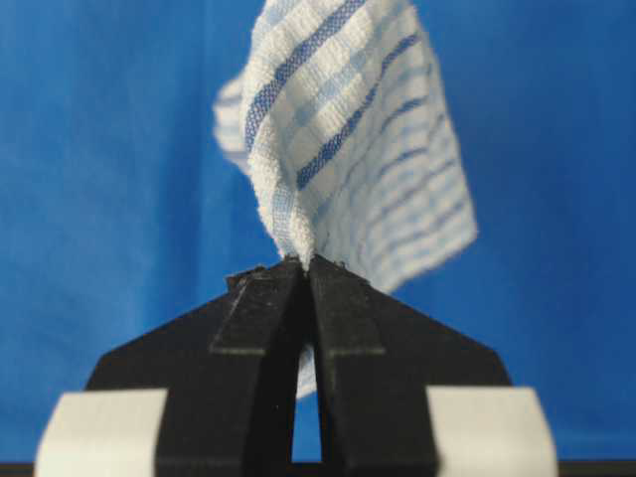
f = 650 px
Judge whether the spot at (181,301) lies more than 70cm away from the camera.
no

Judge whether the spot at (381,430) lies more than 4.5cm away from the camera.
yes

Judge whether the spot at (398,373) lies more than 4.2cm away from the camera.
yes

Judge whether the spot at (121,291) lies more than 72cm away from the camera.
no

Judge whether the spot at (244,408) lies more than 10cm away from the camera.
no

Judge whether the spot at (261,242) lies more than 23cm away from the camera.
yes

